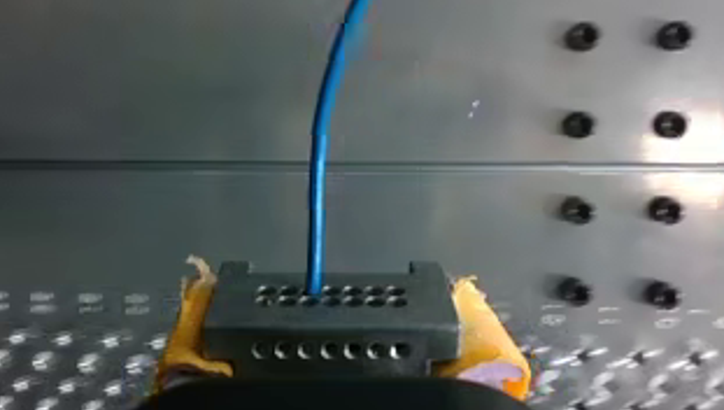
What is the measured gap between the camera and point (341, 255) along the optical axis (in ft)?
0.871

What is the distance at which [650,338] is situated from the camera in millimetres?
263

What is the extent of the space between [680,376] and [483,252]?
84mm

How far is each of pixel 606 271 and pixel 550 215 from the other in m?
0.029

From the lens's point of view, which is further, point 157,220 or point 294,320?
point 157,220

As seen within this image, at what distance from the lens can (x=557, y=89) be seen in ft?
0.828

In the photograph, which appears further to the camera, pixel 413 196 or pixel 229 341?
pixel 413 196

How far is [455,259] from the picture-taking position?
0.263 metres

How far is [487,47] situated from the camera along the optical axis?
25.2cm

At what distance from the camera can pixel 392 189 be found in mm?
261

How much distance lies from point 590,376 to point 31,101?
236mm

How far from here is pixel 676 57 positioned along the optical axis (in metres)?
0.249

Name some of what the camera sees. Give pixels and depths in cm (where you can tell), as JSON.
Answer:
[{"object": "smooth matte metal strip", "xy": [173, 227], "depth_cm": 26.8}, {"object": "blue cable", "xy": [322, 145]}, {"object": "connector", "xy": [324, 315], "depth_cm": 11.1}, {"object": "tabletop", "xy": [57, 87], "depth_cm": 26.3}]

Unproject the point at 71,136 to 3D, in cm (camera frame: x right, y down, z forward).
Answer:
(-11.2, -2.7, 26.6)

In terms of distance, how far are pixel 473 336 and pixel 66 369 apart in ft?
0.719

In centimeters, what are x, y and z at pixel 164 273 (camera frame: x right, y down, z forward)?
(-7.8, 2.7, 27.1)

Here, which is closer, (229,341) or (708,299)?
(229,341)

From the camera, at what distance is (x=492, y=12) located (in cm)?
25.0
